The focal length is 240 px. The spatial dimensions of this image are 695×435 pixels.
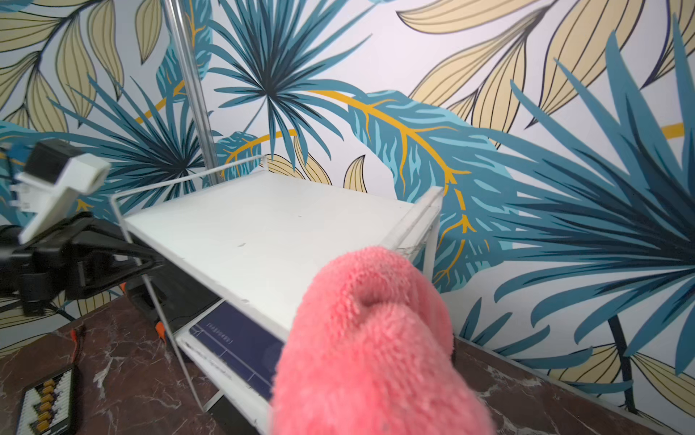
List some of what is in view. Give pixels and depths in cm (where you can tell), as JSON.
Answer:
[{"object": "fluffy pink cloth", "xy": [376, 339]}, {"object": "top board", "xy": [262, 226], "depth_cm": 24.4}]

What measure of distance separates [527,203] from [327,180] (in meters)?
0.411

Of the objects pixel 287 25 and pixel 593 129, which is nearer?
pixel 593 129

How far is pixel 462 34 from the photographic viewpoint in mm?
381

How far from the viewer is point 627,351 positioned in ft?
1.307

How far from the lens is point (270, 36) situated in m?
0.566

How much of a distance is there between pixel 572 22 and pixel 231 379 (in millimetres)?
585

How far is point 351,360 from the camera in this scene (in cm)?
6.1

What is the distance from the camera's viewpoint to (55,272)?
0.233 metres

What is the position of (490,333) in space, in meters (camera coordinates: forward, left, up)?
(0.516, -0.316, -0.235)

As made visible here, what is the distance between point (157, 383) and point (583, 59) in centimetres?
83.8

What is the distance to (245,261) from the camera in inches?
7.57

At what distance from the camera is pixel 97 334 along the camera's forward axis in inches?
21.88

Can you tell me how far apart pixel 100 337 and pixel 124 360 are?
0.110 meters

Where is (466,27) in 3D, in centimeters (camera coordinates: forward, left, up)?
(37.6, -19.3, 26.7)

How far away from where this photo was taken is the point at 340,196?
1.000 feet

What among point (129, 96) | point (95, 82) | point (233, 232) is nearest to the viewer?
point (233, 232)

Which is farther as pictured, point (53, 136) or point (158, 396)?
point (53, 136)
